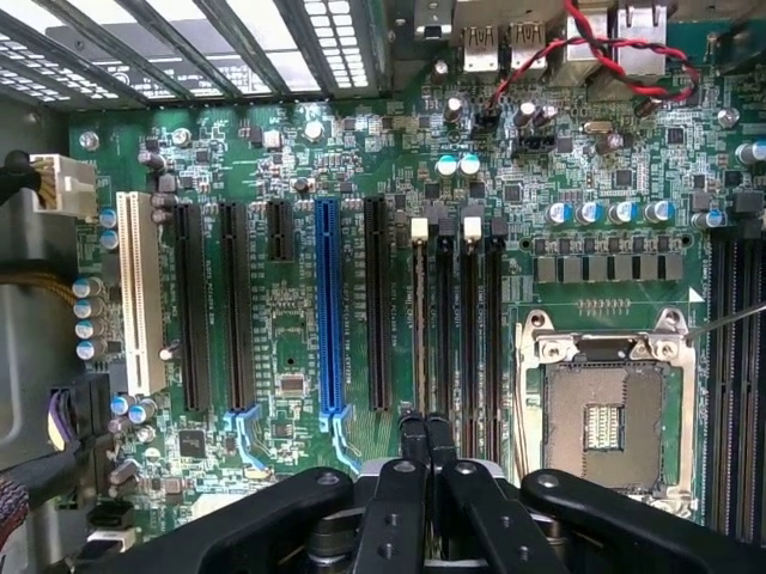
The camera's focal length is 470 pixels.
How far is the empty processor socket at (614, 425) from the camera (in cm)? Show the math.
Physical size: about 4.8 cm
Opposite edges: (546, 424), (660, 427)
Apparent size = sqrt((660 - 546)^2 + (427 - 424)^2) = 114 px
Distance from the camera = focal length * physical size / apparent size = 470 * 4.8 / 114 = 19.8 cm
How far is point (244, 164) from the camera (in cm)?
20.3
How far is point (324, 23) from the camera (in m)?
0.135
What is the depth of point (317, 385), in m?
0.208
